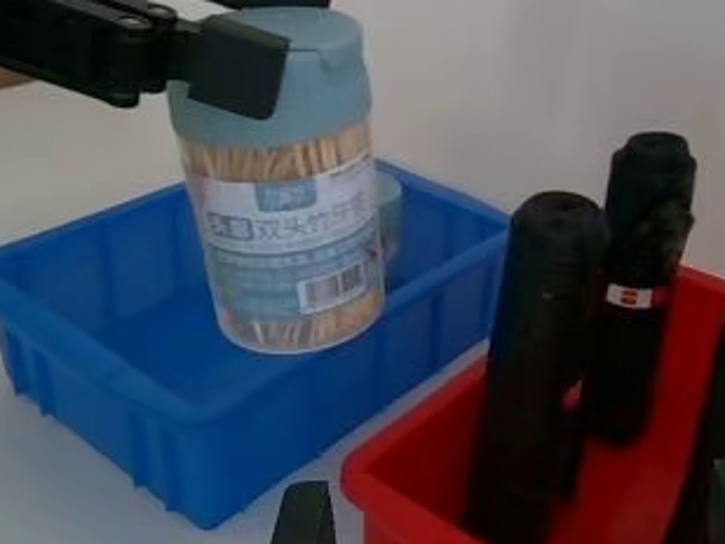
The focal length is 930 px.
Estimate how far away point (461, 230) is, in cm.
55.1
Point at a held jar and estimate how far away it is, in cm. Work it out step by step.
Position in the image: (285, 233)
Edge pixels: (251, 10), (328, 348)
Apparent span = √((328 − 251)² + (348 − 10)²) = 347 px
Real span ≈ 8.9 cm
Depth = focal length × real span / apparent span = 930 × 8.9 / 347 = 23.9 cm
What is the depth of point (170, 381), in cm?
49.2
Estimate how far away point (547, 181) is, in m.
0.665
